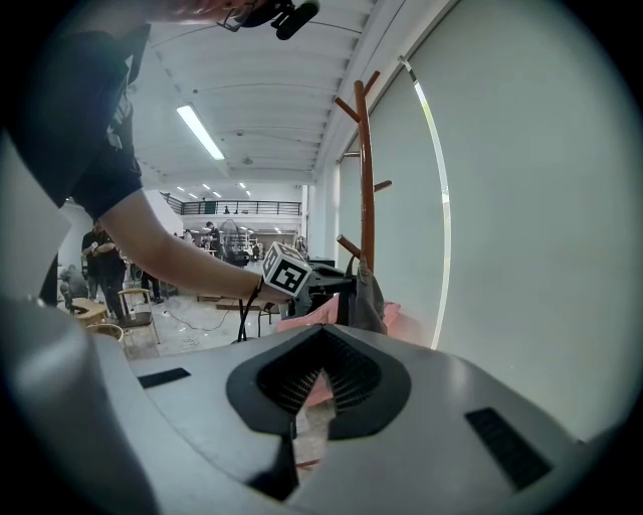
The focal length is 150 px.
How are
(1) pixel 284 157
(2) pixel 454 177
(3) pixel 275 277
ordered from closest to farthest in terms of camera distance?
(3) pixel 275 277, (2) pixel 454 177, (1) pixel 284 157

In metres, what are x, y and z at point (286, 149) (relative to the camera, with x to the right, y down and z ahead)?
(-0.718, -2.014, 2.561)

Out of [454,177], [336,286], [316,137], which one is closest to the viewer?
[336,286]

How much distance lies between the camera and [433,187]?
696 mm

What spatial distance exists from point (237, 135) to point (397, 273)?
3068mm

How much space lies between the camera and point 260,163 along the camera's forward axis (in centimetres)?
302.8

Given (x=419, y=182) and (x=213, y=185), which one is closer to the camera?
(x=419, y=182)

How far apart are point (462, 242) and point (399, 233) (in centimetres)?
48.3

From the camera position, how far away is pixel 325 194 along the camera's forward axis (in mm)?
2543

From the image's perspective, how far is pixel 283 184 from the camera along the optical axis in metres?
3.721

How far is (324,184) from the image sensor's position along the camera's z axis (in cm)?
259.4

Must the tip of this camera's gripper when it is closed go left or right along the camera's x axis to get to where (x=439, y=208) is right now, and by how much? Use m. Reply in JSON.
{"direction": "right", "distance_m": 0.618}

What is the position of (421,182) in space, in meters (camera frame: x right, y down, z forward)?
(0.588, -0.428, 0.776)

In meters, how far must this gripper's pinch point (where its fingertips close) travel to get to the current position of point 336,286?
0.222

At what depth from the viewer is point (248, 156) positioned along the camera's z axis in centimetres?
268.4

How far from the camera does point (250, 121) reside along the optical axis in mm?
1706

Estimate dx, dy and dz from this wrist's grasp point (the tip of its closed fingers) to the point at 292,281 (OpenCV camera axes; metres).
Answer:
(-0.051, -0.002, 0.168)

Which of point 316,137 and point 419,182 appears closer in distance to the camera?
point 419,182

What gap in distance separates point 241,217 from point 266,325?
2850 mm

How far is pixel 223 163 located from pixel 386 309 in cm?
389.8

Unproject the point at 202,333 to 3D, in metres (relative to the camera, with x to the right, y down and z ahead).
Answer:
(-1.769, 1.165, 1.709)

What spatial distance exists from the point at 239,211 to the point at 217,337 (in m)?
3.120

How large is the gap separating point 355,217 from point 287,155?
2157 millimetres

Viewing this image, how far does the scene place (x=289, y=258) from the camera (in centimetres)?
26.4

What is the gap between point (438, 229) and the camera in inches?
27.10

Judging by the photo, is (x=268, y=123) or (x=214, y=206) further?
(x=214, y=206)

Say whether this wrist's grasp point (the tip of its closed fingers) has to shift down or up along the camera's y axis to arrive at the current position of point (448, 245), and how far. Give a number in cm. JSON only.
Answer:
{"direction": "up", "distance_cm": 9.0}
